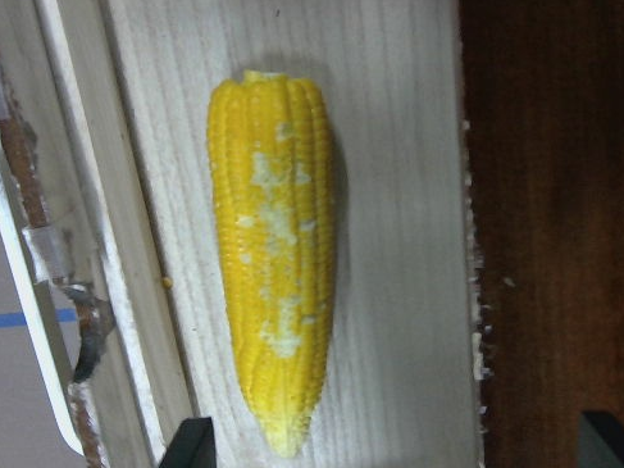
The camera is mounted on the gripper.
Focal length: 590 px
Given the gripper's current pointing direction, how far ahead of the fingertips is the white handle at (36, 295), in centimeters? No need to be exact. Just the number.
11
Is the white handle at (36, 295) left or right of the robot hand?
left
